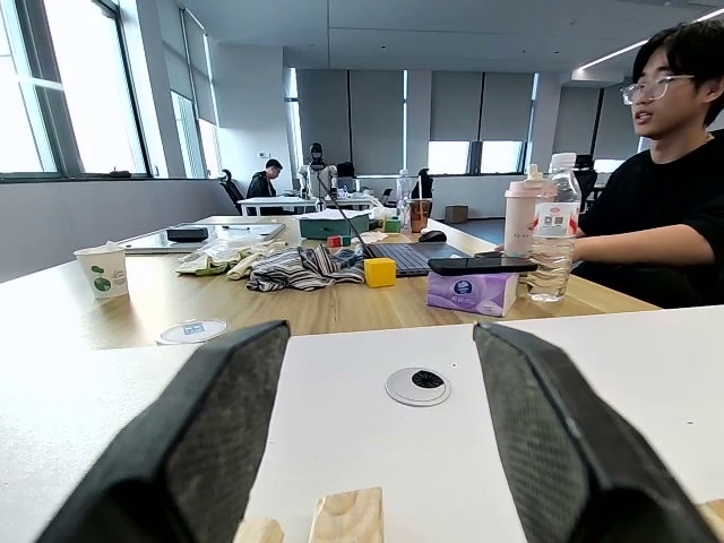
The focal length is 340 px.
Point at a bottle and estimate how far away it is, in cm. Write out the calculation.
Pixel: (559, 206)
Edge pixels: (545, 301), (565, 153)
Size in pixels = √((565 − 545)² + (301 − 153)²) = 149 px
Physical size ≈ 22.7 cm
Depth = focal length × physical size ÷ size in pixels = 340 × 22.7 ÷ 149 = 51.8 cm
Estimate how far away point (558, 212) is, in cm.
52.3
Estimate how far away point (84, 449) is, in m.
0.25
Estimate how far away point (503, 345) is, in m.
0.08
